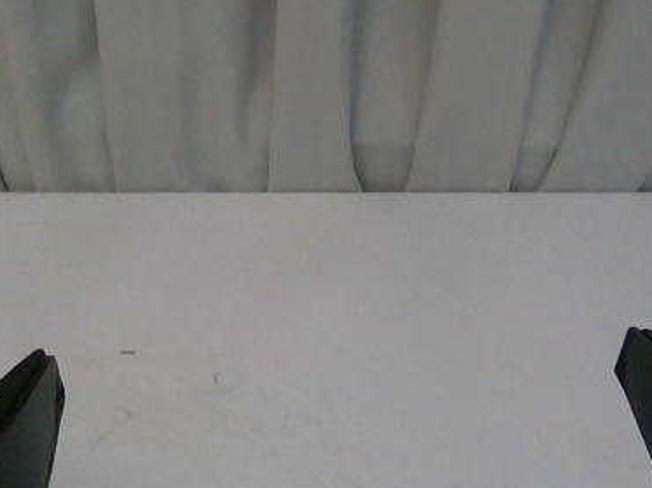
[request] How far back from the lens is the spot at pixel 436,228?
a. 130.2 cm
b. 64.3 cm
[reply] b
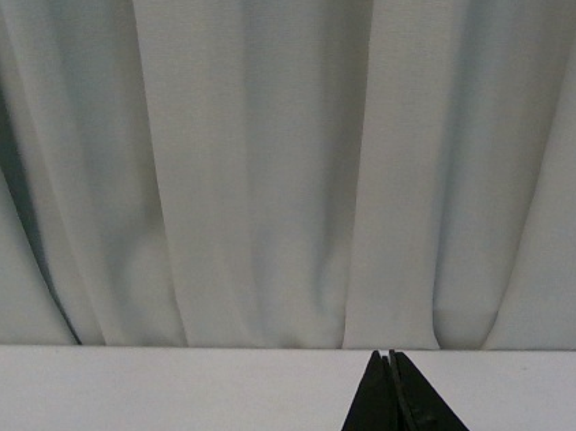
[request] How far back from the lens is the spot at pixel 157,337?
a. 50.3 cm
b. 92.2 cm
[reply] a
